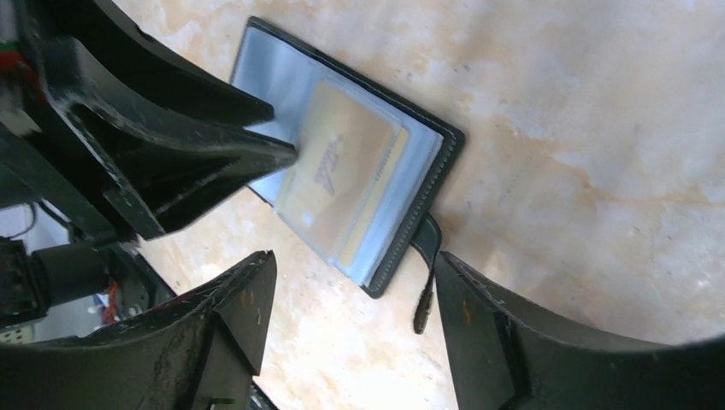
In camera coordinates, the spot at pixel (688, 143) has a depth of 4.8 in.
In camera coordinates, the spot at pixel (338, 259) has a depth of 8.5 in.
In camera coordinates, the spot at pixel (405, 366) has a depth of 8.3 in.
In camera coordinates, the spot at pixel (666, 257) has a depth of 5.2 in.
In camera coordinates, the spot at pixel (8, 247) has a depth of 13.6 in.
In camera coordinates, the spot at pixel (503, 83) has a depth of 6.0 in.
